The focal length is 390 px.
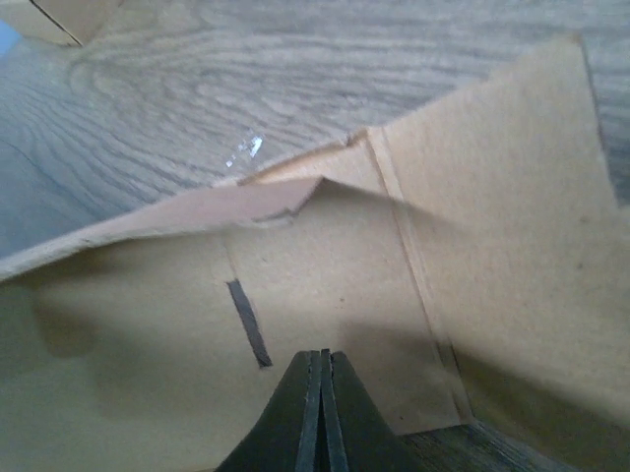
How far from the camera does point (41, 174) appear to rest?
11.77 inches

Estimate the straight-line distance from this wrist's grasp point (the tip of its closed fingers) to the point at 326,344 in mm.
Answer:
24

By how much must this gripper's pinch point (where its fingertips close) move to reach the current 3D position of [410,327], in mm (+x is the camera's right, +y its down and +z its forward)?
(28, -7, 20)

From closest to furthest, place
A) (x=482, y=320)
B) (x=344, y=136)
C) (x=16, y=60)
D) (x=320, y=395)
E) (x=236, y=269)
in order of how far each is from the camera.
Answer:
(x=320, y=395), (x=482, y=320), (x=236, y=269), (x=344, y=136), (x=16, y=60)

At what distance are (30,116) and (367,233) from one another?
394 mm

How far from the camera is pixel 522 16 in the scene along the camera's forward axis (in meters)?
0.17

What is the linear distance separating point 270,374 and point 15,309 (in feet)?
0.32

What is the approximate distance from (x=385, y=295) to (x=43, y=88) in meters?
0.43

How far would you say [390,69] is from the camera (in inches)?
7.29

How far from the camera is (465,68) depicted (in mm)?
166

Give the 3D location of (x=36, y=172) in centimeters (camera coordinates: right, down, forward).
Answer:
(-22.2, -5.1, 30.5)

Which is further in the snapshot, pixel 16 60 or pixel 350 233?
pixel 16 60

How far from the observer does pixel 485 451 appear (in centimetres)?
10.6

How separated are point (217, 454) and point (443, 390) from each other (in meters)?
0.08

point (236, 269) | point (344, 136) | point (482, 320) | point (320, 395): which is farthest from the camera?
point (344, 136)

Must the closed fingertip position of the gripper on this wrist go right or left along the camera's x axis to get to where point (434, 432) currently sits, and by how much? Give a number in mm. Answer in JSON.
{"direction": "right", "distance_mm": 35}

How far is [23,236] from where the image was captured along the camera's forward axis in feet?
0.89

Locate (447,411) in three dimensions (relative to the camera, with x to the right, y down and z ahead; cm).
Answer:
(4.0, 5.2, 11.4)

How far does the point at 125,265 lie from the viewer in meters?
0.13

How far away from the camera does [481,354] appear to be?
0.11 m

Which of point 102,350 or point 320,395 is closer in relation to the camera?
point 320,395

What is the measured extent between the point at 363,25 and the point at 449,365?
0.18 m

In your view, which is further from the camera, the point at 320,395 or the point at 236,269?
the point at 236,269

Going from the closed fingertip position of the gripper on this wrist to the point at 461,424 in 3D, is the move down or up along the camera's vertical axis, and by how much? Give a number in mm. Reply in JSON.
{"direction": "down", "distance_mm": 21}

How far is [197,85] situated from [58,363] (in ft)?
0.61

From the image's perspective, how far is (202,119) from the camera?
236 mm

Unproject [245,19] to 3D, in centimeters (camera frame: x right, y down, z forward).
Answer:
(-4.7, -15.1, 26.6)
